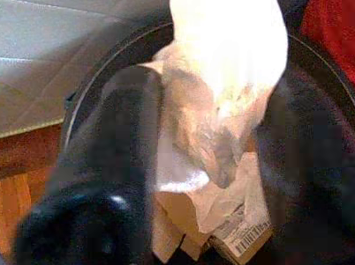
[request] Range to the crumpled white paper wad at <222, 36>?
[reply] 3.1 inches
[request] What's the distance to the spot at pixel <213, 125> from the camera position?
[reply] 3.3 inches
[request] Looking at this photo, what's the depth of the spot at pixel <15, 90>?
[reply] 17.3 inches
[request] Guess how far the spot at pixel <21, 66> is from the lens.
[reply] 15.2 inches
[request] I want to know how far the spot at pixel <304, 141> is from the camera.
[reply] 2.4 inches
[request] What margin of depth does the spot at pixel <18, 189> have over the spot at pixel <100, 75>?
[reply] 11.5 inches
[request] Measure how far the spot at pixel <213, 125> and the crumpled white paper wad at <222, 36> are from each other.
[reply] 0.8 inches
